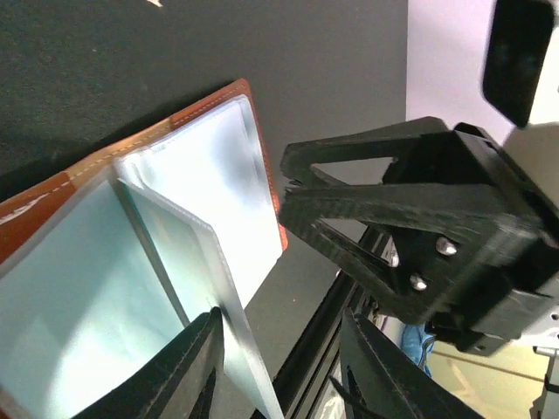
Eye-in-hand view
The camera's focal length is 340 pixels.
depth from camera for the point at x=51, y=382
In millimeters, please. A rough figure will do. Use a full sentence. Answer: By my estimate, the point at x=51, y=382 is 100 millimetres from the camera.
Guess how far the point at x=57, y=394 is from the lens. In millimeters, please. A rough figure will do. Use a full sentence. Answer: Seen from the camera, the point at x=57, y=394 lies at a depth of 101 millimetres.
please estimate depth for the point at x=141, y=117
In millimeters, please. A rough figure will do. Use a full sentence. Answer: Relative to the camera, the point at x=141, y=117 sits at a depth of 121 millimetres.
